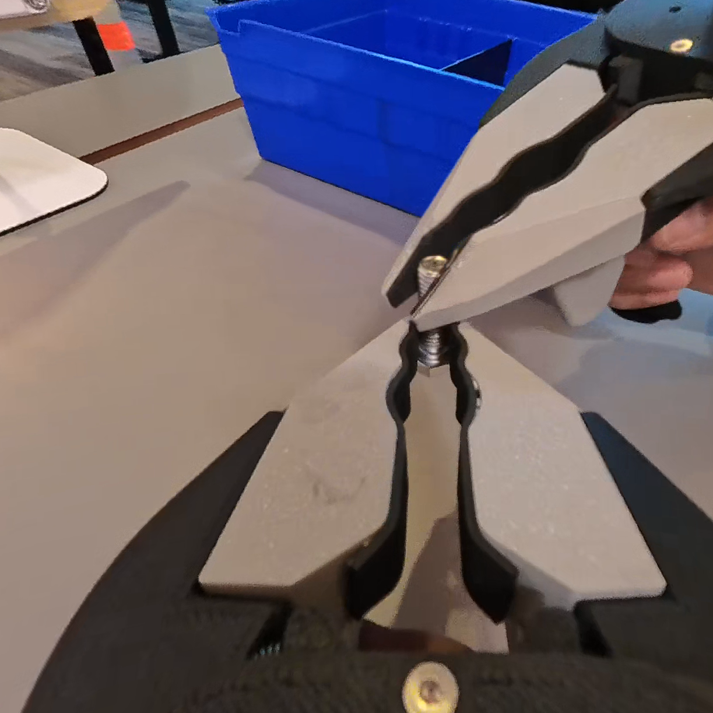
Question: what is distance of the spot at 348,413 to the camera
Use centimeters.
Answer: ~9.6 cm.

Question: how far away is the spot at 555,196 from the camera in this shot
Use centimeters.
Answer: ~11.7 cm.

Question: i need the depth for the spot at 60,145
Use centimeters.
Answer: ~44.8 cm.

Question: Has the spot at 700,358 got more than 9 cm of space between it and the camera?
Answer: Yes.

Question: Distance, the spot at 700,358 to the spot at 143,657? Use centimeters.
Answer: ~28.2 cm.

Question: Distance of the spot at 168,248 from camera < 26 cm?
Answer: No.

